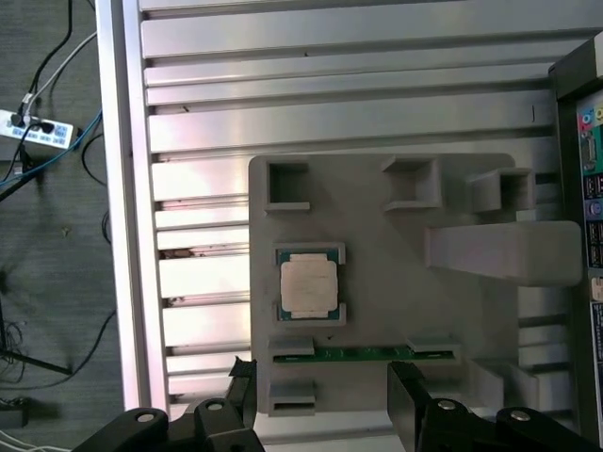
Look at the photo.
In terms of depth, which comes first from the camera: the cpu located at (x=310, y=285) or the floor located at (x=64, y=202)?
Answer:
the cpu
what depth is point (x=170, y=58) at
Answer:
30.8 centimetres
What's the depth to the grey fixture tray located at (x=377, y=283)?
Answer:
30.0 centimetres
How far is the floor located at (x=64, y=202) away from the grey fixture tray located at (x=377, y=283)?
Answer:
113.9 centimetres
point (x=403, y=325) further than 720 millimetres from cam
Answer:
no
